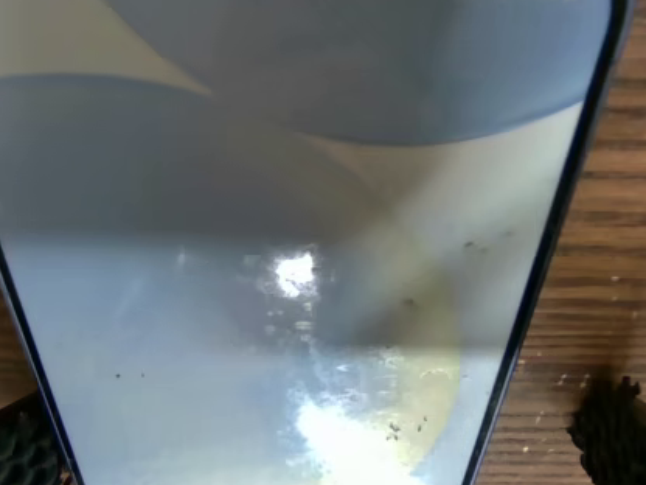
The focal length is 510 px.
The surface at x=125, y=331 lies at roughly 0.08 m from the camera.
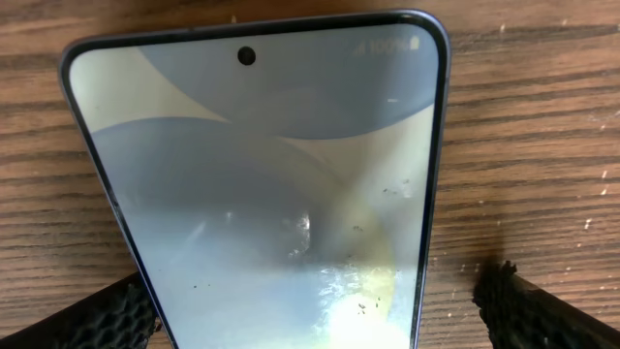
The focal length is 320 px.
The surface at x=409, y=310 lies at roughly 0.09 m from the camera.
